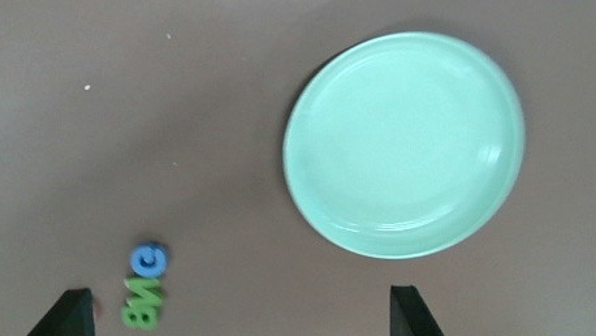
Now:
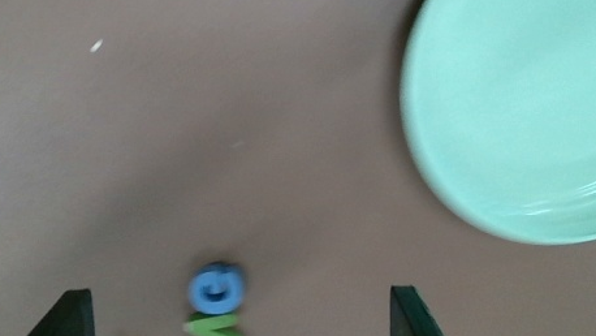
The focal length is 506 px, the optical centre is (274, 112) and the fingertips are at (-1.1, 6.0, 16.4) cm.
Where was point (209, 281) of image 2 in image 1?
[146, 254]
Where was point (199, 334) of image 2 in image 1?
[134, 289]
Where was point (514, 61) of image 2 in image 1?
[362, 128]
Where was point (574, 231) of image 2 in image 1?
[393, 251]
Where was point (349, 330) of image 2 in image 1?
[237, 298]
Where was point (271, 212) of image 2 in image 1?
[191, 211]
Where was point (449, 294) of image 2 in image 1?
[307, 282]
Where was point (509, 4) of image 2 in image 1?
[364, 94]
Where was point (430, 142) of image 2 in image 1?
[299, 174]
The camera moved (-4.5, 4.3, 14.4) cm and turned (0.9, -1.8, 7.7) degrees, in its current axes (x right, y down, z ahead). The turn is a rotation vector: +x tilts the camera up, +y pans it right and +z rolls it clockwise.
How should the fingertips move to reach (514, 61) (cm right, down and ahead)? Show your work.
In image 1: (362, 128)
Lens distortion: small
With the camera's turn undone = (362, 128) rotated by (-0.9, 1.8, -7.7) degrees = (380, 123)
Disparity in x = 380 - 514 = -134 px
Pixels from centre = 380 - 274 = 106 px
Depth = (focal length · move right - pixels from centre · move ahead) / disparity = (506 · (-4.5) - 106 · 14.4) / (-134) = (-2277 - 1526.4) / (-134) = -3803.4 / (-134) = 28.4 cm
Right of the camera = (x - centre x) · depth / focal length = (514 - 274) · 28.4 / 506 = 13.5 cm
Down from the camera = (y - centre y) · depth / focal length = (61 - 112) · 28.4 / 506 = -2.9 cm
From the fingertips = (right, down, depth) - fingertips = (13.5, -2.9, 28.4) - (-1.1, 6.0, 16.4) = (14.6, -8.9, 12.0) cm
Is that point where the fingertips would close? no
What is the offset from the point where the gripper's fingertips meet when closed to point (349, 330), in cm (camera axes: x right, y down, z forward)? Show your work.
In image 1: (237, 298)
Lens distortion: small
With the camera's turn undone = (237, 298) rotated by (-0.9, 1.8, -7.7) degrees = (279, 309)
Disparity in x = 279 - 349 = -70 px
Pixels from centre = 279 - 274 = 5 px
Depth = (focal length · move right - pixels from centre · move ahead) / disparity = (506 · (-4.5) - 5 · 14.4) / (-70) = (-2277 - 72) / (-70) = -2349 / (-70) = 33.6 cm
Right of the camera = (x - centre x) · depth / focal length = (349 - 274) · 33.6 / 506 = 5.0 cm
Down from the camera = (y - centre y) · depth / focal length = (330 - 112) · 33.6 / 506 = 14.5 cm
From the fingertips = (right, down, depth) - fingertips = (5.0, 14.5, 33.6) - (-1.1, 6.0, 16.4) = (6.1, 8.5, 17.2) cm
Is that point where the fingertips would close? no
